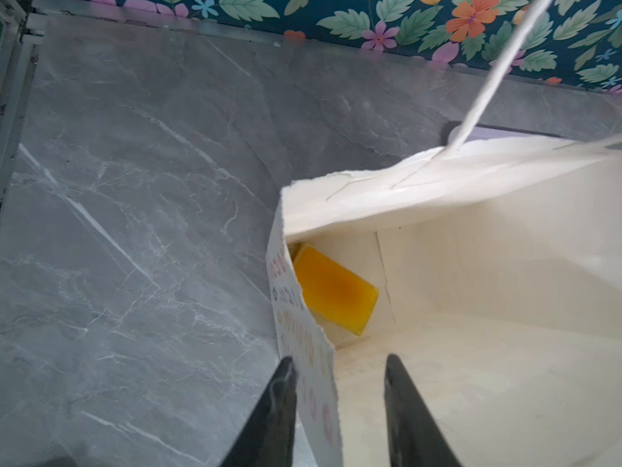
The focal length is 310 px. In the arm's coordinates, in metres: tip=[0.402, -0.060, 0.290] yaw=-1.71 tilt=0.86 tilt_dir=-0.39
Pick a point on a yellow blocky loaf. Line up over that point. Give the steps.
Yellow blocky loaf: pixel (343, 296)
Spot straight below the gripper: (271, 338)
Offset right in the picture: about 0.058 m
Offset up in the picture: about 0.036 m
Picture right, in the arm's axes = (cos(yaw), sin(yaw)) = (cos(-1.71), sin(-1.71)) = (-0.139, -0.990)
Picture up, in the arm's axes = (-sin(yaw), cos(yaw)) = (0.990, -0.139)
Move = offset right * picture right + offset up * picture up = 0.058 * (-0.139, -0.990) + 0.036 * (0.990, -0.139) = (0.028, -0.062) m
New position = tip + move = (0.402, -0.060) + (0.028, -0.062) = (0.430, -0.122) m
Distance to move = sqrt(0.028^2 + (-0.062)^2) = 0.068 m
Already lined up (within 0.02 m)? 0.068 >= 0.02, so no
